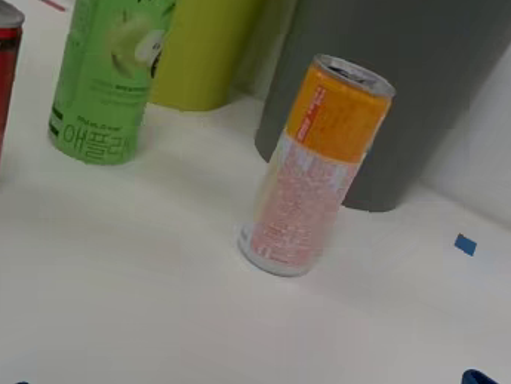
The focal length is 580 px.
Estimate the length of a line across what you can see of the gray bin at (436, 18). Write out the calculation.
Real size ≈ 16.0 cm
Edge pixels: (293, 18), (468, 99)
Size in pixels = √((468 − 293)² + (99 − 18)²) = 193 px
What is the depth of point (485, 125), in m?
0.602
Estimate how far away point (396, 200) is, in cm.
54.1
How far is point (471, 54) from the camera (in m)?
0.444
